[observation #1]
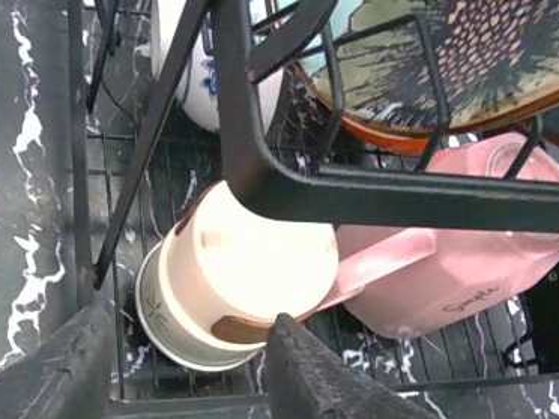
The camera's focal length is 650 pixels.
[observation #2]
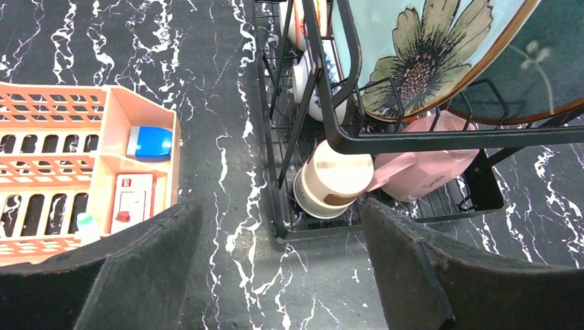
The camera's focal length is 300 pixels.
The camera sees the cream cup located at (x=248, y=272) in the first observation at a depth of twenty-six centimetres.
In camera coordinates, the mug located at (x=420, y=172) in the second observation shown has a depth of thirty-three centimetres.
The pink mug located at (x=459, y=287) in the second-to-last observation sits thirty-one centimetres from the camera.
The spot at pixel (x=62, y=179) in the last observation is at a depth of thirty-four centimetres.
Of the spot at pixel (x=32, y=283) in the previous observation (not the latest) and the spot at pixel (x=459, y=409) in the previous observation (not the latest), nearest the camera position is the spot at pixel (x=32, y=283) in the previous observation (not the latest).
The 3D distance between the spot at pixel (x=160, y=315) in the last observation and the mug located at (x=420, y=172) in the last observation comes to thirty centimetres.
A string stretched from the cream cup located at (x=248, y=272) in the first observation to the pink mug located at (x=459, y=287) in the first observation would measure eleven centimetres.
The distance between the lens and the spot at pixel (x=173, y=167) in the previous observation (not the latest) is thirty-nine centimetres.
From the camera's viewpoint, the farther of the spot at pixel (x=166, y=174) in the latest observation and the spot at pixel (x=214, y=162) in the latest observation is the spot at pixel (x=214, y=162) in the latest observation.
